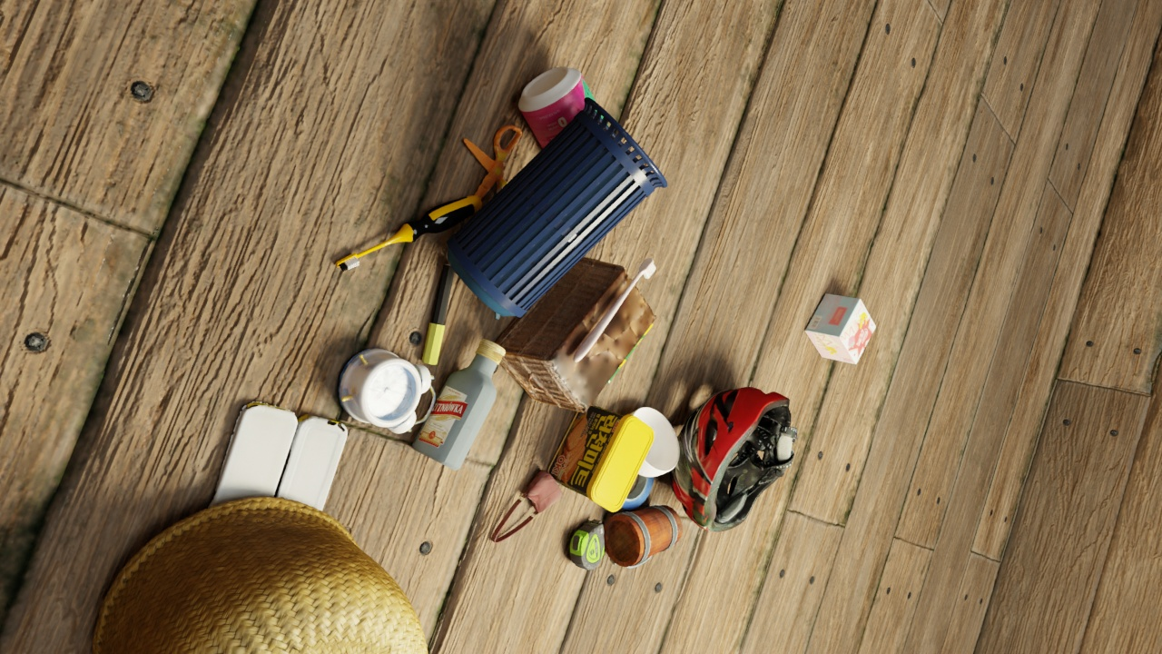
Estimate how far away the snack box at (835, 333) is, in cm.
159.6
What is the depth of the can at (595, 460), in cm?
119.5
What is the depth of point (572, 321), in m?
1.06
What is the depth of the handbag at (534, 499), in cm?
117.1
